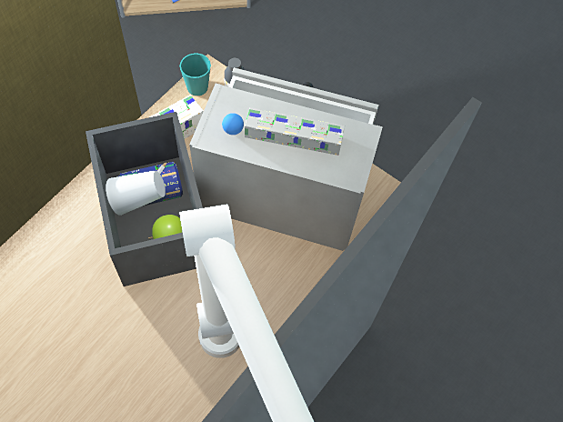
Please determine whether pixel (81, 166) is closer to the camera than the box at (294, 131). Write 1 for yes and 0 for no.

0

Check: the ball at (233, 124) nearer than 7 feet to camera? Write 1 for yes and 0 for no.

1

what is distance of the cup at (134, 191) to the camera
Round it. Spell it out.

five feet

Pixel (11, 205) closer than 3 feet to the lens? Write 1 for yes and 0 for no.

0

